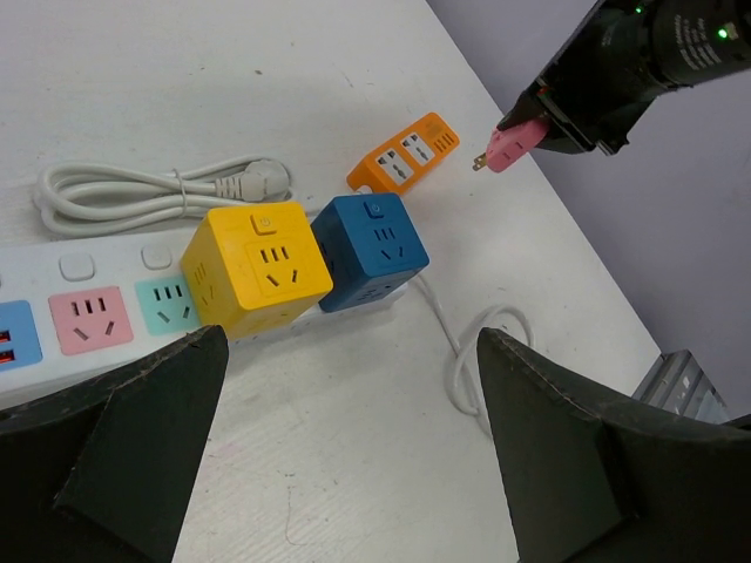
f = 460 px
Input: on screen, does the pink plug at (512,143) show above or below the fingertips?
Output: The pink plug at (512,143) appears above the fingertips in the picture.
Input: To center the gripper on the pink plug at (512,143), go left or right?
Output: That's right.
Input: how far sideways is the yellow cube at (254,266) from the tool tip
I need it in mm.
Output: Looks like 54 millimeters to the left.
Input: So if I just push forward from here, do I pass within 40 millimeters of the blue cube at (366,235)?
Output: Nope.
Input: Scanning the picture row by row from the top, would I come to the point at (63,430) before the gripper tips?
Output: Nope.
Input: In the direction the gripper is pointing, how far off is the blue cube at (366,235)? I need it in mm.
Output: The blue cube at (366,235): 130 millimeters.
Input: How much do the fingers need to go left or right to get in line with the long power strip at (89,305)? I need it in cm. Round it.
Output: For the long power strip at (89,305): 14 centimeters to the left.
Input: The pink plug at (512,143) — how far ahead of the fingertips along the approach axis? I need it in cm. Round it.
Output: 23 centimeters along the approach axis.
